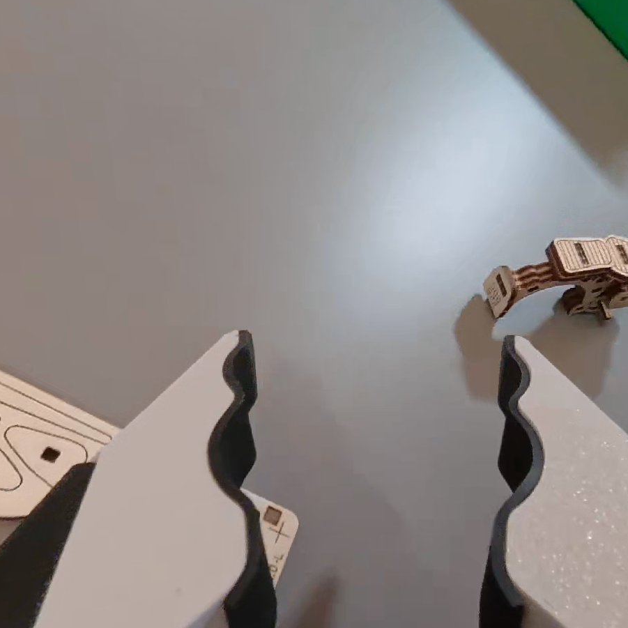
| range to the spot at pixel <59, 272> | 17 cm |
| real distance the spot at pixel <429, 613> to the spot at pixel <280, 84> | 21 cm |
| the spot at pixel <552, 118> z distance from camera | 32 cm |
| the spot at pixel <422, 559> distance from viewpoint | 16 cm |
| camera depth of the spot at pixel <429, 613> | 15 cm |
